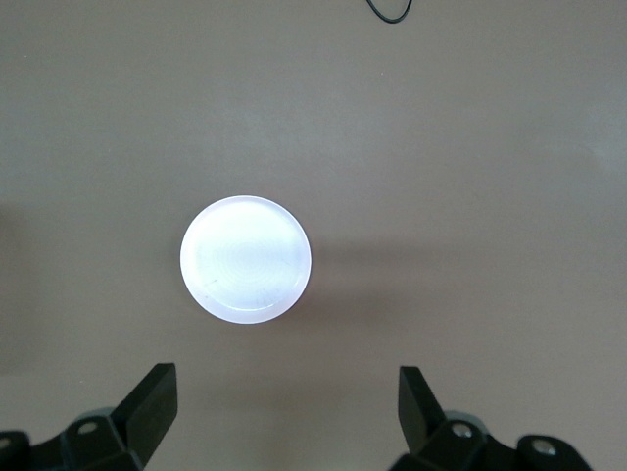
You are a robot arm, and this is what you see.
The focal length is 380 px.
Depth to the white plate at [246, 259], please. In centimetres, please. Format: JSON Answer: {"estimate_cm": 55.1}
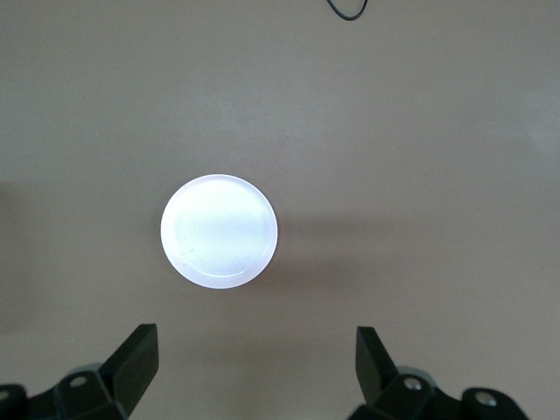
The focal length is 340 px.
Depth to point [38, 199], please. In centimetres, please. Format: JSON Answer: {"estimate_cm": 54.1}
